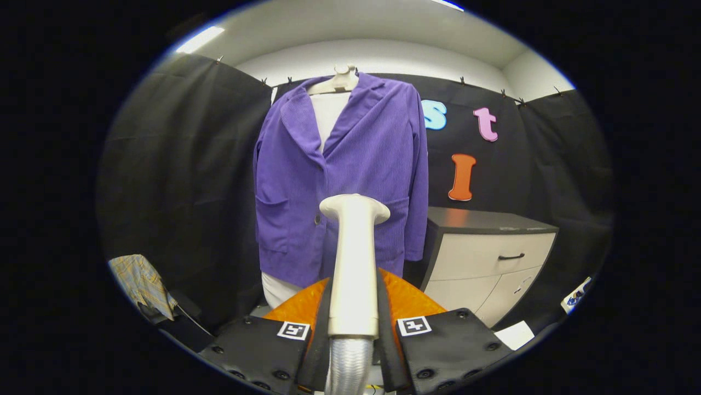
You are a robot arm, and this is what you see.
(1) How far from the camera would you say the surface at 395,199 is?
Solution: around 0.366 metres
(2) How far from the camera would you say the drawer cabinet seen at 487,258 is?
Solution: around 0.387 metres
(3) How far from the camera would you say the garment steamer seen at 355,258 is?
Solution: around 0.120 metres
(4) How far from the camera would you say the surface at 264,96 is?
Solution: around 1.066 metres
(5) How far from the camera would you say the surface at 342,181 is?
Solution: around 0.373 metres
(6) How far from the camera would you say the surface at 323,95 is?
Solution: around 0.402 metres
